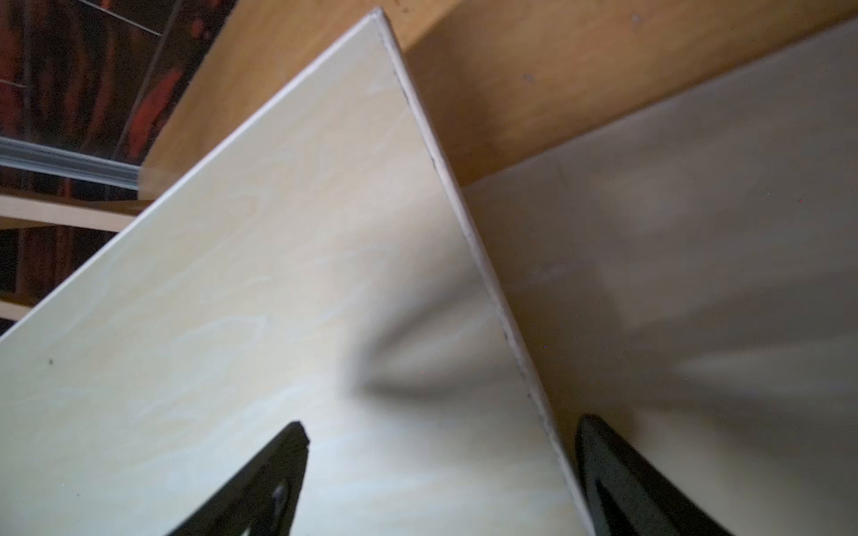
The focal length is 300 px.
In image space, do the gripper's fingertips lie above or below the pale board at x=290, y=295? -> Below.
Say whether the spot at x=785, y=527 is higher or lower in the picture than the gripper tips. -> Lower.
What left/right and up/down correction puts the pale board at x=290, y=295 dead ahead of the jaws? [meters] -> 0.068 m left, 0.018 m up.
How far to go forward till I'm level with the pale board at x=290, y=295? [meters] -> ~0.052 m.
